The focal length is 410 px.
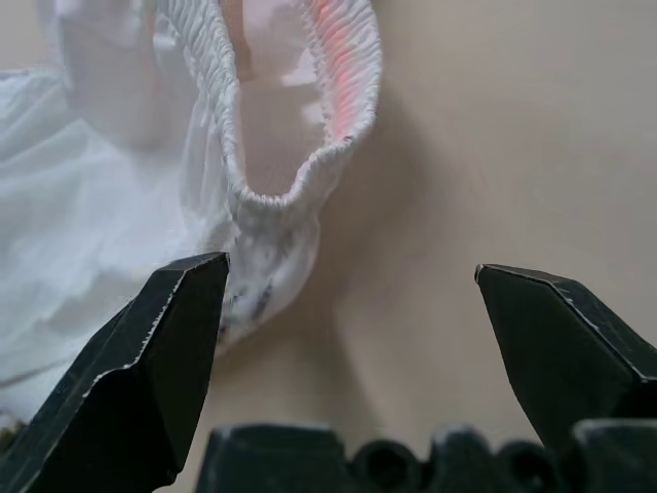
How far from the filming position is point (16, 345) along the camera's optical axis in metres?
0.171

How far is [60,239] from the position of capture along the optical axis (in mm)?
196

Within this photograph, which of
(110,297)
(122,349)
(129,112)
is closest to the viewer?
(122,349)

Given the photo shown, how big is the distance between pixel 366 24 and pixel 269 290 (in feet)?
0.293

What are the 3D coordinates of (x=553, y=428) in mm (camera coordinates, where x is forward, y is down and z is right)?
(71, 32, 40)

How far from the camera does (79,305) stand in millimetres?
172

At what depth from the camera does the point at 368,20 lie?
0.415ft

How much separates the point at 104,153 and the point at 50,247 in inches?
2.12

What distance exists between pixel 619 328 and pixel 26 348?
20.6cm

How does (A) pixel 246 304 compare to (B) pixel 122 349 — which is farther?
(A) pixel 246 304

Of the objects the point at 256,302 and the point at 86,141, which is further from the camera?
the point at 86,141

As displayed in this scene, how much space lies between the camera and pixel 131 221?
0.565 ft

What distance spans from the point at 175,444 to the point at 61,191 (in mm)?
173

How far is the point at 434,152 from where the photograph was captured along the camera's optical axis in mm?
167

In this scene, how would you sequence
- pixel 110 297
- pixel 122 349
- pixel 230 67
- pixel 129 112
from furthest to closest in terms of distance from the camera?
pixel 129 112 → pixel 110 297 → pixel 230 67 → pixel 122 349

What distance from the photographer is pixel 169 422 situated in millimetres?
62

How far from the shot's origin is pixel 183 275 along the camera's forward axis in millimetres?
72

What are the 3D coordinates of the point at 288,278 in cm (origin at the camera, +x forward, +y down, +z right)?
(12.6, 1.0, -1.2)

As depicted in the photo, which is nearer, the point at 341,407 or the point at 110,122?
the point at 341,407

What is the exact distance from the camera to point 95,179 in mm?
186

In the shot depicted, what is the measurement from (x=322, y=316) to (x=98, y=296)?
99mm

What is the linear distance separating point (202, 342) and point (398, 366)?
7.0cm

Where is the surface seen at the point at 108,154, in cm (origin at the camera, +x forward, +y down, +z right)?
(19.0, -4.3, -10.4)
